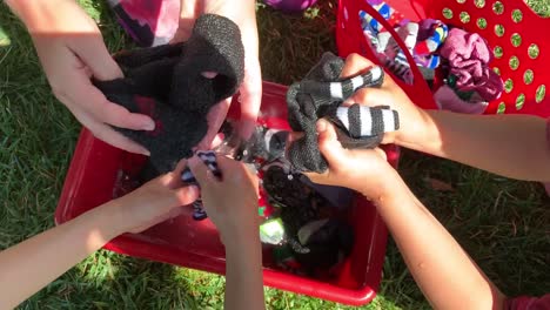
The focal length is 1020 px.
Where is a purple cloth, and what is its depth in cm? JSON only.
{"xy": [471, 63], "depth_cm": 150.9}
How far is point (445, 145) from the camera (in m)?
1.291
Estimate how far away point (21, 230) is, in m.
1.490
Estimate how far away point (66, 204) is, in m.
1.347
